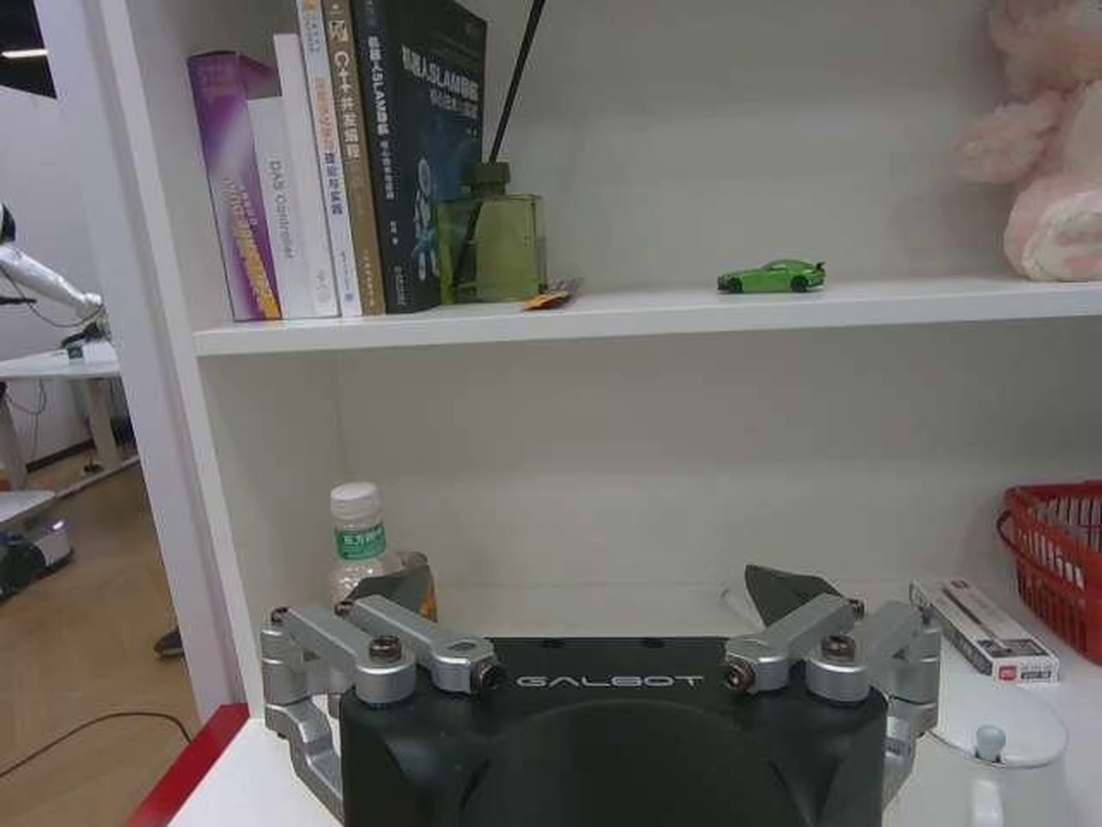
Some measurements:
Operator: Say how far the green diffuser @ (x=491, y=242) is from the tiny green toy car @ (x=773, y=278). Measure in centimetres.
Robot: Roughly 23.5 centimetres.
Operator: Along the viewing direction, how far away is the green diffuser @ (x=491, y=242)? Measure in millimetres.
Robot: 581 millimetres.
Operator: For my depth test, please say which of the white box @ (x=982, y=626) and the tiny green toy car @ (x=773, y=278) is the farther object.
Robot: The white box is farther.
